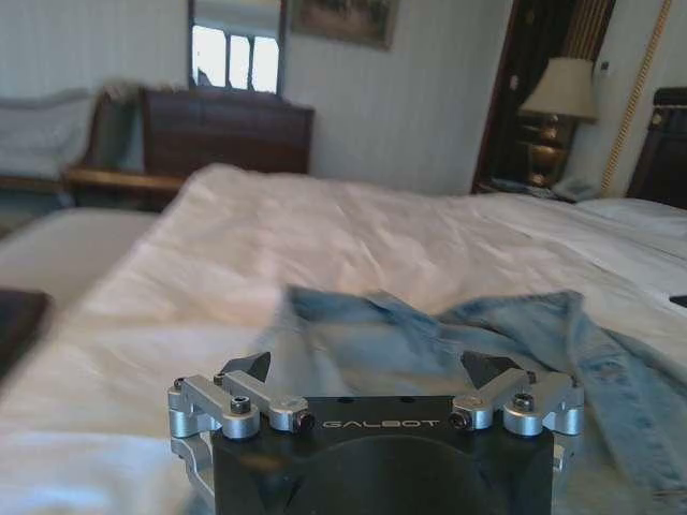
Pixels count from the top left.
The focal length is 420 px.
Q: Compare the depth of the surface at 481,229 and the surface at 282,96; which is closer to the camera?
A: The surface at 481,229
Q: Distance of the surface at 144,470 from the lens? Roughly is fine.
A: Approximately 0.3 meters
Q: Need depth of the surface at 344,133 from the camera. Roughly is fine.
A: Approximately 3.6 meters
